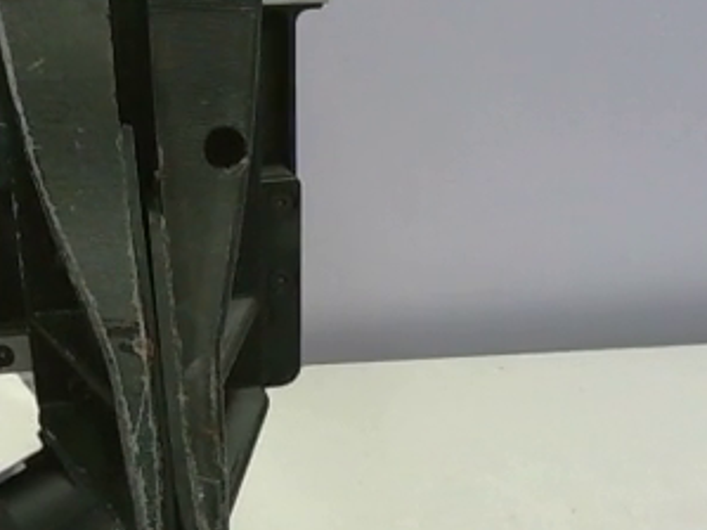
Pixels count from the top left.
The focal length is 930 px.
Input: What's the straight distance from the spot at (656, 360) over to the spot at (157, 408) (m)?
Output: 0.713m.
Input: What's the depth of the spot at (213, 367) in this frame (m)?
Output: 0.139m.
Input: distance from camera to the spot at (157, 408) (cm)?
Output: 13.8cm.
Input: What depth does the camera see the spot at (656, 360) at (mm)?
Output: 794mm.
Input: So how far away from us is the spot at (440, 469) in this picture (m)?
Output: 0.683m.
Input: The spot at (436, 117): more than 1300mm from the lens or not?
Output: No.
